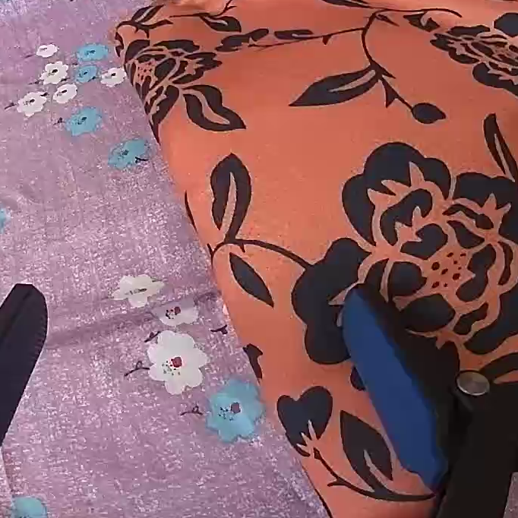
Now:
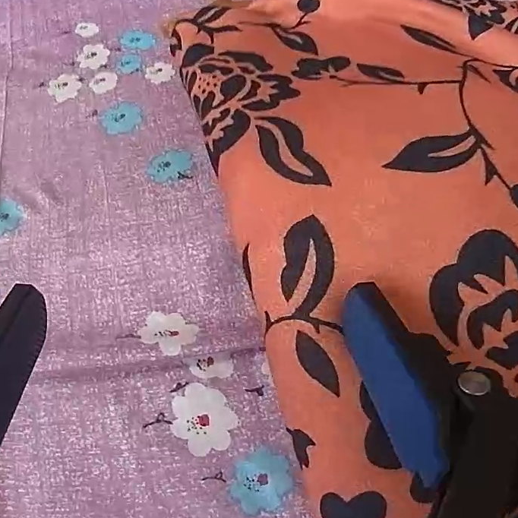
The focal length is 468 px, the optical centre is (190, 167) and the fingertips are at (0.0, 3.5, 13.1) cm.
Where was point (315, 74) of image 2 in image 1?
[236, 46]
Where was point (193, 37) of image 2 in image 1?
[132, 36]
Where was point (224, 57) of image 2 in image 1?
[158, 47]
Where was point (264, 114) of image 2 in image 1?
[190, 84]
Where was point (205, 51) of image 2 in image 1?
[142, 45]
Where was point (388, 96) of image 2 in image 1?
[296, 51]
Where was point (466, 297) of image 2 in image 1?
[376, 200]
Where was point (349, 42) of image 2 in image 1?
[270, 16]
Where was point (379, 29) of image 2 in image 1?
[297, 0]
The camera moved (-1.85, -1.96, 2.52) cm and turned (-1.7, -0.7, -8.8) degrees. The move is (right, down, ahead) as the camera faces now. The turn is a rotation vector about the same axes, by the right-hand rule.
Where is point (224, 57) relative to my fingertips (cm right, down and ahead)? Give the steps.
Match in image 1: (158, 47)
Lens distortion: small
Corrected for the turn = (158, 47) rotated by (1.7, 0.7, 8.8) degrees = (183, 29)
Shift in x = 183 − 224 = -41 px
Pixels from centre = 183 − 190 = -7 px
Depth = (focal length × move right − pixels from centre × move ahead) / shift = (468 × (-1.85) − (-7) × 2.52) / (-41) = (-865.8 − (-17.64)) / (-41) = -848.16 / (-41) = 20.7 cm
Right of the camera = (x − centre x) × depth / focal length = (224 − 190) × 20.7 / 468 = 1.5 cm
Down from the camera = (y − centre y) × depth / focal length = (57 − 167) × 20.7 / 468 = -4.9 cm
From the fingertips = (right, down, depth) − fingertips = (1.5, -4.9, 20.7) − (0.0, 3.5, 13.1) = (1.5, -8.4, 7.6) cm
Between the fingers? no
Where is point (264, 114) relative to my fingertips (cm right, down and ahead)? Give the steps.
Match in image 1: (190, 84)
Lens distortion: small
Corrected for the turn = (190, 84) rotated by (1.7, 0.7, 8.8) degrees = (210, 71)
Shift in x = 210 − 264 = -54 px
Pixels from centre = 210 − 190 = 20 px
Depth = (focal length × move right − pixels from centre × move ahead) / shift = (468 × (-1.85) − 20 × 2.52) / (-54) = (-865.8 − 50.4) / (-54) = -916.2 / (-54) = 17.0 cm
Right of the camera = (x − centre x) × depth / focal length = (264 − 190) × 17.0 / 468 = 2.7 cm
Down from the camera = (y − centre y) × depth / focal length = (114 − 167) × 17.0 / 468 = -1.9 cm
From the fingertips = (right, down, depth) − fingertips = (2.7, -1.9, 17.0) − (0.0, 3.5, 13.1) = (2.7, -5.4, 3.9) cm
Between the fingers? no
